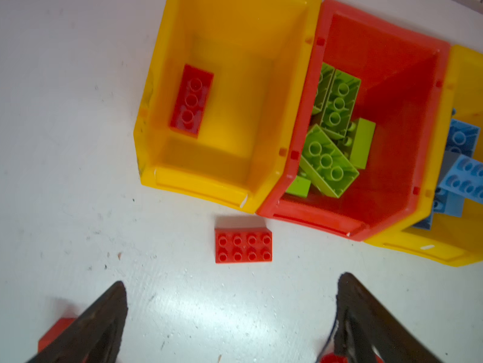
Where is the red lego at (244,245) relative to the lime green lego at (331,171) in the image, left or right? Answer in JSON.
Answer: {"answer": "left"}
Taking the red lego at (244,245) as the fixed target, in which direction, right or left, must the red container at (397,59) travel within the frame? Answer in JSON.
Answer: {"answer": "left"}
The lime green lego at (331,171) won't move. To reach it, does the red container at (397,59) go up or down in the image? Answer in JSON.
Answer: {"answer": "down"}
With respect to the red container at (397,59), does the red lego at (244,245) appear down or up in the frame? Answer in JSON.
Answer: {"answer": "down"}
